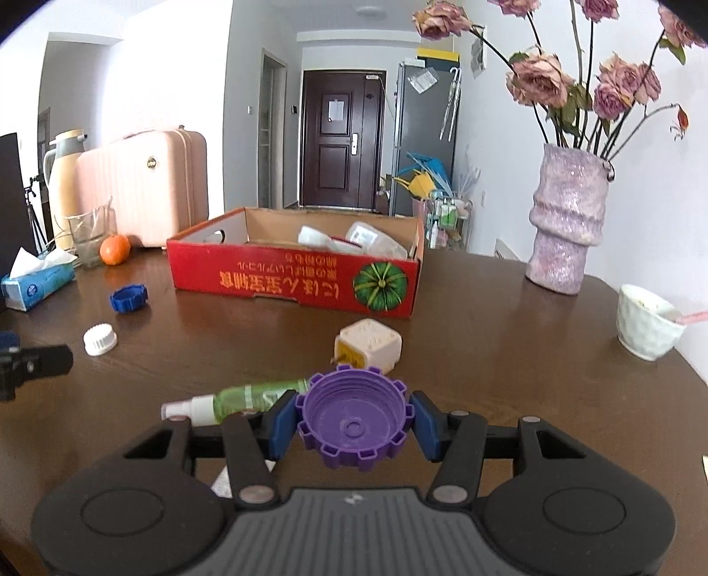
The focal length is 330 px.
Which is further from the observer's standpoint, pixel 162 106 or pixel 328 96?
pixel 328 96

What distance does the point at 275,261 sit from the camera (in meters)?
0.35

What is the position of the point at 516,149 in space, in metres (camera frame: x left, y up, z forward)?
(-0.686, 0.726, 1.149)

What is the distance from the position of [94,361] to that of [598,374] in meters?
0.53

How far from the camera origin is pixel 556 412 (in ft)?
0.77

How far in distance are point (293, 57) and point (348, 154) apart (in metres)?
1.65

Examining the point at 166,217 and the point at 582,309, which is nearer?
the point at 582,309

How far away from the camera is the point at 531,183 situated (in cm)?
101.6

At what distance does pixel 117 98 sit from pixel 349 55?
3.02 meters

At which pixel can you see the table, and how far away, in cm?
[509,363], 29.7 cm

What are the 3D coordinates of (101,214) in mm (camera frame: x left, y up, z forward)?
(500, 208, 481)

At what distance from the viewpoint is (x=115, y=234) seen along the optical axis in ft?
1.71

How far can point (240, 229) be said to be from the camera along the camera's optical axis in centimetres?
54.9

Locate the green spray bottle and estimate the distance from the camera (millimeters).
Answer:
(248, 397), 201 millimeters

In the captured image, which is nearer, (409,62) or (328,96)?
(409,62)

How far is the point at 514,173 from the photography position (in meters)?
1.19

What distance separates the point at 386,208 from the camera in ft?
12.26

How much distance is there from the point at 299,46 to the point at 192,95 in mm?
2336

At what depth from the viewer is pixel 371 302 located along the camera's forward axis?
1.171 ft
